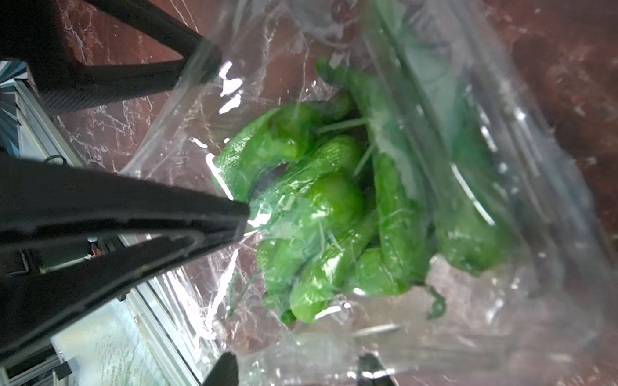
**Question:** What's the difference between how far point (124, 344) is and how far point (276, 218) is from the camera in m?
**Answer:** Roughly 0.272 m

